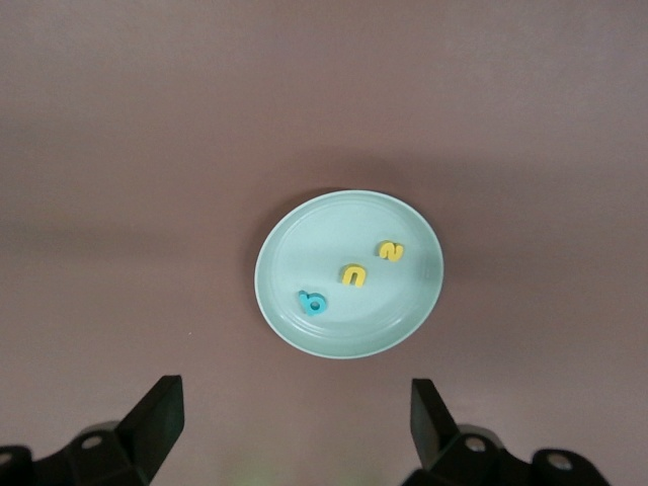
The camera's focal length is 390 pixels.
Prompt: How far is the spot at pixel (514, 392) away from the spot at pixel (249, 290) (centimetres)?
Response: 37.4 centimetres

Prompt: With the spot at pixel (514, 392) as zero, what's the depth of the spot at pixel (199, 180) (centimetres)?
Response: -13.6 centimetres

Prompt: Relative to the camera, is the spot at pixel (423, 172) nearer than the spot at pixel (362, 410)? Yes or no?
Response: yes

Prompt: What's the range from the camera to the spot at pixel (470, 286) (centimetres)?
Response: 44.9 centimetres

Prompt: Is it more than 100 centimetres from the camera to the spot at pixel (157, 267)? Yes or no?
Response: no

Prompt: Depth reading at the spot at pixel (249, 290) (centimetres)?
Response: 43.0 centimetres

